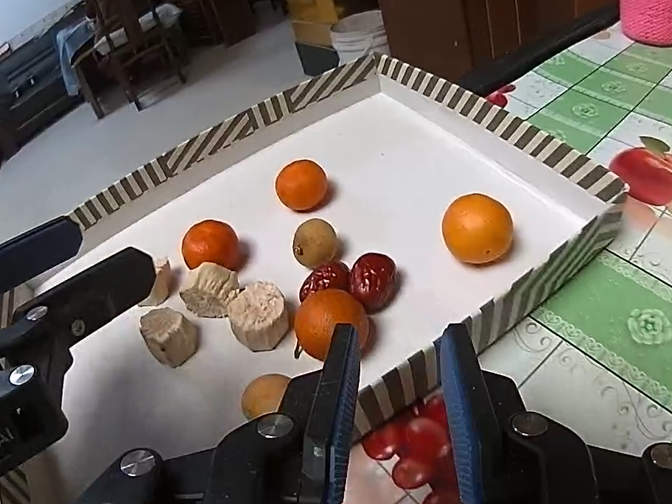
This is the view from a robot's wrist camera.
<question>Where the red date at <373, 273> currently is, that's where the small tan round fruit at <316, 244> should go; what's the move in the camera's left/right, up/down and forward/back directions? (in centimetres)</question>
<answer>right: 3.0 cm, then down: 1.3 cm, then back: 1.7 cm</answer>
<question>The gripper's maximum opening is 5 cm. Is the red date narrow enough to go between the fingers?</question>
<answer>yes</answer>
